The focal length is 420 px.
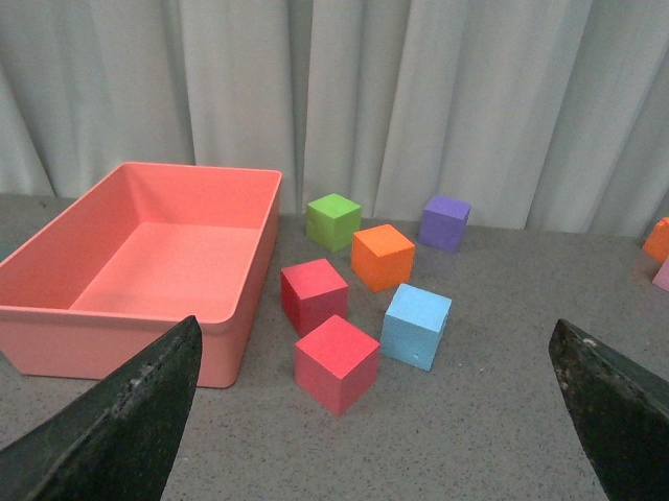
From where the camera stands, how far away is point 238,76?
0.61 meters

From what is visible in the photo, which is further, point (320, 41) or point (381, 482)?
point (320, 41)

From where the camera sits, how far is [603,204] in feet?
2.31

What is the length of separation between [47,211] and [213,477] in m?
0.59

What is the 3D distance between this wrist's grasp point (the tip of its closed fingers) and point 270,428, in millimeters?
323

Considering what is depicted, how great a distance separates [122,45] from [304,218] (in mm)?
370

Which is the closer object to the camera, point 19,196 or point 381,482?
point 381,482

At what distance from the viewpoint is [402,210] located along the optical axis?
0.72 metres

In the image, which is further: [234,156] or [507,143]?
[234,156]

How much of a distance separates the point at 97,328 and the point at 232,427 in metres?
0.15

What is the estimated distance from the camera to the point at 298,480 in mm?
345

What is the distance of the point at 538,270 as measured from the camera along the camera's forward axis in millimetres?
628

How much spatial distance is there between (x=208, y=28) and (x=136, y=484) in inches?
25.09

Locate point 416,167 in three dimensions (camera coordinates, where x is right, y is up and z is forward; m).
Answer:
(0.132, 0.142, 0.664)

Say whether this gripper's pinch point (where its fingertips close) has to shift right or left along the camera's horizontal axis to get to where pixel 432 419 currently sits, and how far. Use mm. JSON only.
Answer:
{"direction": "right", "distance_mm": 85}

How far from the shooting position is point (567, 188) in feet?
2.26

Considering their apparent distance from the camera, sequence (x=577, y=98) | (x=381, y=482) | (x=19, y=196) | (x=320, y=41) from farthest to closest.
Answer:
(x=19, y=196) > (x=577, y=98) > (x=320, y=41) > (x=381, y=482)

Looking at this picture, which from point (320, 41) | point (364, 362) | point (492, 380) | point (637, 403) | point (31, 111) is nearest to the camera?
point (637, 403)

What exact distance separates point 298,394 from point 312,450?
6.2 cm

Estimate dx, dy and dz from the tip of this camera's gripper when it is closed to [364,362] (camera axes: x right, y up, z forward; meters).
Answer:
(0.018, -0.081, 0.289)

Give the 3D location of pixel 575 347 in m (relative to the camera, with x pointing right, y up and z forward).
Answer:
(0.053, -0.020, 0.090)

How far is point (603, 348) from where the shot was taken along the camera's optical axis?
8.7 centimetres

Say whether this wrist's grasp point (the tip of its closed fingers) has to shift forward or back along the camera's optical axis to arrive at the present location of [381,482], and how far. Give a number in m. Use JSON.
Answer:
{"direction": "forward", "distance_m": 0.246}

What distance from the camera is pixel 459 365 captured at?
0.46m

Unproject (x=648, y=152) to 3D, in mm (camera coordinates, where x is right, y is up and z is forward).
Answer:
(502, 166, 658)

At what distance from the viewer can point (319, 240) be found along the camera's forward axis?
64.7cm

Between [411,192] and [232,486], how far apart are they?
50.8 cm
